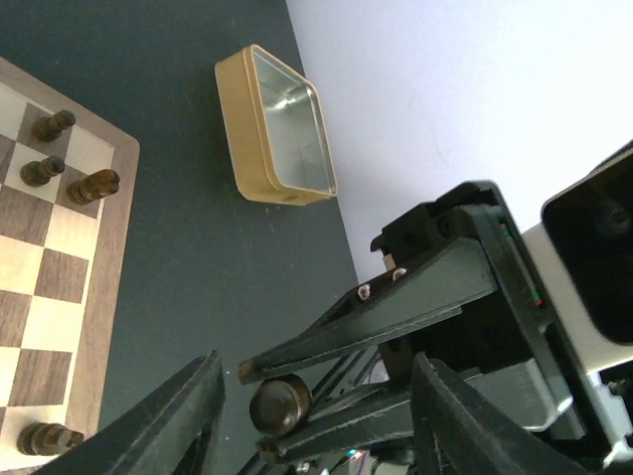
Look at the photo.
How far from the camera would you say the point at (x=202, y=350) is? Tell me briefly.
Somewhere near 37.5 cm.
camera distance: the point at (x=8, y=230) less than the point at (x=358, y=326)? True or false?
false
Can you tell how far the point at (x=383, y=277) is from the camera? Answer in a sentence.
I'd estimate 15.7 cm.
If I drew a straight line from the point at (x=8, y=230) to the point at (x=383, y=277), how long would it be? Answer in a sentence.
I'd say 22.0 cm.
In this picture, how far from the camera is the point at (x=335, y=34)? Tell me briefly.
78.0 cm or so.
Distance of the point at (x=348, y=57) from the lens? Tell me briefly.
Close to 77.4 cm.
